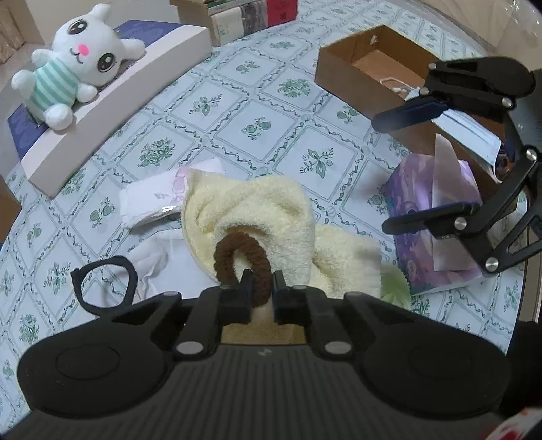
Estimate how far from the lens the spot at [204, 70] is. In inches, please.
13.8 in.
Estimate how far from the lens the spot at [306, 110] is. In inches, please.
12.4 in.
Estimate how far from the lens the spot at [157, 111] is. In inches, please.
12.4 in.
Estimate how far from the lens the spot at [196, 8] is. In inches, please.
12.9 in.
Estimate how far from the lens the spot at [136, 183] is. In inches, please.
9.5 in.
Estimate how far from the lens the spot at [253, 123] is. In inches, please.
12.0 in.
